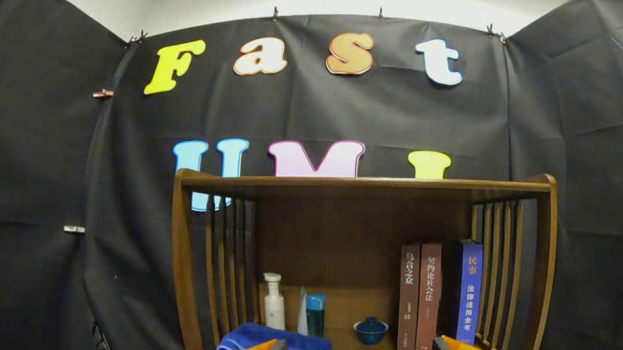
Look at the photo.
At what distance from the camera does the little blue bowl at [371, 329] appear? approximately 21.7 in
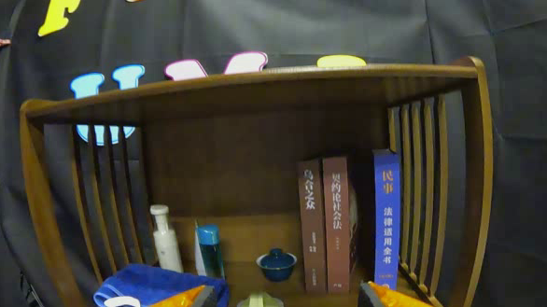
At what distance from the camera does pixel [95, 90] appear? approximately 37.9 in
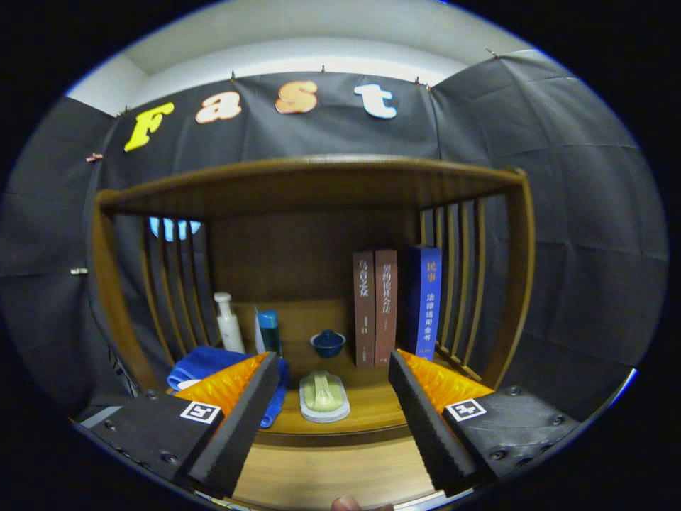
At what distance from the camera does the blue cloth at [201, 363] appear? approximately 11.5 in
